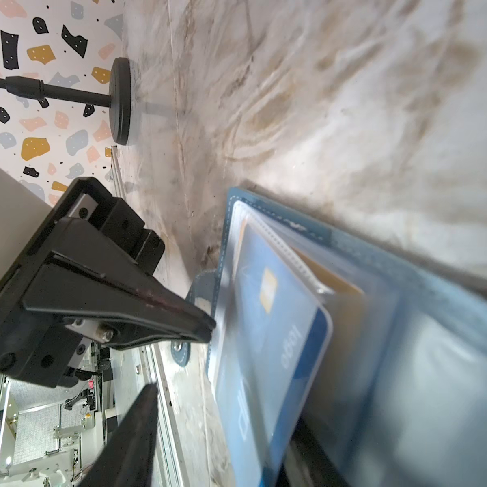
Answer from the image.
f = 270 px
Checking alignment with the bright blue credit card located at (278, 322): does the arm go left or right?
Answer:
Right
